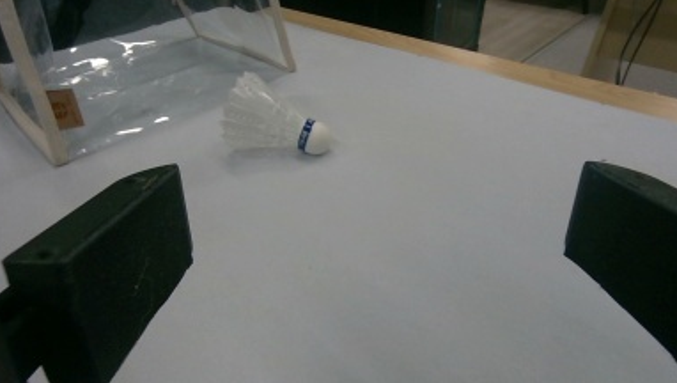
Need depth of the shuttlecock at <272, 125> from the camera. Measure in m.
~0.298 metres

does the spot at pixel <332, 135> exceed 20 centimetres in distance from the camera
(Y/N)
Y

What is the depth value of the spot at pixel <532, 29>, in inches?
~101.0 inches

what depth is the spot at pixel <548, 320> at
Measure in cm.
~19.0 centimetres

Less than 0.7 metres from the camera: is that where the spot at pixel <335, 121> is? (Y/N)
Y

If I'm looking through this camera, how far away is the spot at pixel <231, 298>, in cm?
~21.3 centimetres

